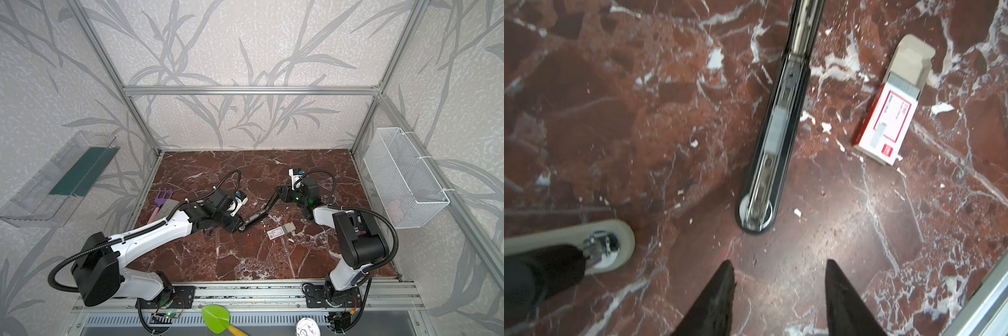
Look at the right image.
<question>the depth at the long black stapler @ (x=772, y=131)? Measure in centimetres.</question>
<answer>17.3 centimetres.</answer>
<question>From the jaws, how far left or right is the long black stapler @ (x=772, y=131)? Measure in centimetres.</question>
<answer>0.4 centimetres left.</answer>
